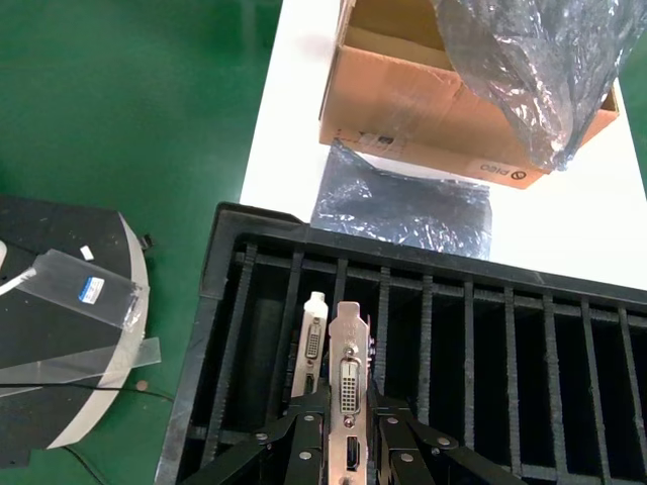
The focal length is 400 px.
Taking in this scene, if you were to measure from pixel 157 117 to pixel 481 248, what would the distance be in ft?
4.060

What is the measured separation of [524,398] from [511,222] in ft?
0.864

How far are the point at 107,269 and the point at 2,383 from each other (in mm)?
309

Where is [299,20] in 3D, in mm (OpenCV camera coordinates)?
(-41, -357, 625)

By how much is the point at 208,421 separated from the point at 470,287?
9.83 inches

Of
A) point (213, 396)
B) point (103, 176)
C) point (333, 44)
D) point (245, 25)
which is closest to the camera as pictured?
point (213, 396)

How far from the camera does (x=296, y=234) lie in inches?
13.30

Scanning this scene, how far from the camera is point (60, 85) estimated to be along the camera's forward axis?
1.342 meters

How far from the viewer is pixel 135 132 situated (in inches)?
52.25

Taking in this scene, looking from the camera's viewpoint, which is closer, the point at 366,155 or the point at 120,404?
the point at 366,155

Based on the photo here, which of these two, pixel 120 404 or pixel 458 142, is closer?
pixel 458 142

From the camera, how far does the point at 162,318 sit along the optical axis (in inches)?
44.50

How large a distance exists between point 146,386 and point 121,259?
0.369 metres

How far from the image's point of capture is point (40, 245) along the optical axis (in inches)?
36.80

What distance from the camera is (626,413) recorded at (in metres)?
0.352

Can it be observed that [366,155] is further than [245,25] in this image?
No

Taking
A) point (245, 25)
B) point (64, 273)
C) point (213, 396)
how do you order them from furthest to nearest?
point (245, 25), point (64, 273), point (213, 396)

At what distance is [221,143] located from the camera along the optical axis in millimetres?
1369

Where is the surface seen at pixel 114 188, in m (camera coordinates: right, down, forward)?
(-0.667, -0.179, 1.245)

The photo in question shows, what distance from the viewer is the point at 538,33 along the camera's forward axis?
0.284 m

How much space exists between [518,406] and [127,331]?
82.5 centimetres

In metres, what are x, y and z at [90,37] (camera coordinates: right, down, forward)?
(-0.860, -0.758, 1.431)

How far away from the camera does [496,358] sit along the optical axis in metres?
0.359
